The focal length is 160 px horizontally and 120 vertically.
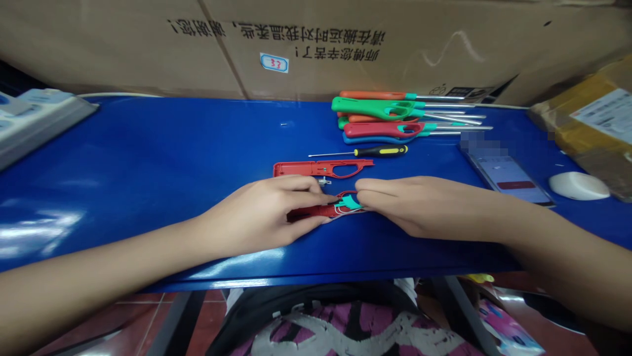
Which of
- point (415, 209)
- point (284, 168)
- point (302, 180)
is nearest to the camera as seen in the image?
point (415, 209)

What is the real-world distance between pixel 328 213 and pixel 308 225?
0.04 metres

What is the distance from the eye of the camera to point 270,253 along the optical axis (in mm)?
177

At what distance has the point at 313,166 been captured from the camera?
9.38 inches

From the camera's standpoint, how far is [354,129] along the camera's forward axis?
249 millimetres

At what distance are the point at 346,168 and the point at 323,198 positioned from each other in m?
0.10

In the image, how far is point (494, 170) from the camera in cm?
25.3

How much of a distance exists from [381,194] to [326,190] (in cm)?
9.3

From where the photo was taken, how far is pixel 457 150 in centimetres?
28.5

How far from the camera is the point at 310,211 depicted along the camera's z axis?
204 millimetres

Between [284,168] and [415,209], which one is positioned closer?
[415,209]

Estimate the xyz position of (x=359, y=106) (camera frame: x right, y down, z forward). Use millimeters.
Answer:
(60, -149, 251)

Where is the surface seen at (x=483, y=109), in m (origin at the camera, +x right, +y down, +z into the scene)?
(0.372, -0.206, 0.364)

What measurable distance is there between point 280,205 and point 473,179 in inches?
12.13

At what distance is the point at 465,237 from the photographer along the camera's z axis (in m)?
0.14

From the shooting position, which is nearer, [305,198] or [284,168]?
[305,198]

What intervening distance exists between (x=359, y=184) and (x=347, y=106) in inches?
6.94

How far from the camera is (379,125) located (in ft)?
0.85

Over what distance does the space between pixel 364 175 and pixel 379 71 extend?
244 millimetres

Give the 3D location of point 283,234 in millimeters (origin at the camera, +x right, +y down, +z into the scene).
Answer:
(-34, 68, 145)

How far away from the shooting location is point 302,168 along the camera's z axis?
236mm

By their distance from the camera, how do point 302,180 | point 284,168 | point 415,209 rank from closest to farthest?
1. point 415,209
2. point 302,180
3. point 284,168
